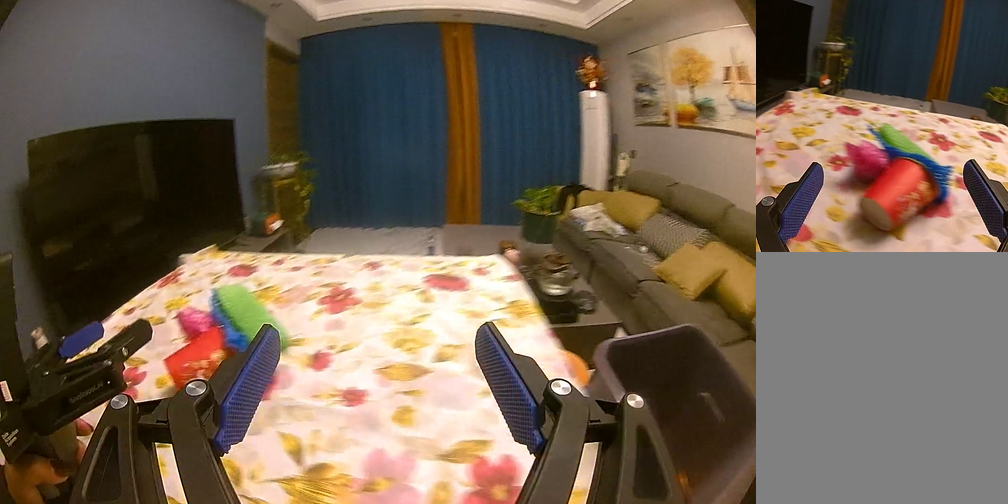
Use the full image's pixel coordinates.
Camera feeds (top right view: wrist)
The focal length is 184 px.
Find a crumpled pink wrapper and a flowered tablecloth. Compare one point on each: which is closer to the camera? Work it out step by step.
Crumpled pink wrapper: pixel (865, 159), depth ≈ 23.5 cm
Flowered tablecloth: pixel (970, 223), depth ≈ 20.2 cm
Comparison: 20.2 < 23.5
Closer to the camera: flowered tablecloth
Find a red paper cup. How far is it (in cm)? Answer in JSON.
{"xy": [900, 195], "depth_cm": 18.3}
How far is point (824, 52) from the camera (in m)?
1.98
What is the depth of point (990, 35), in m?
2.74
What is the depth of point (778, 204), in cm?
6.3
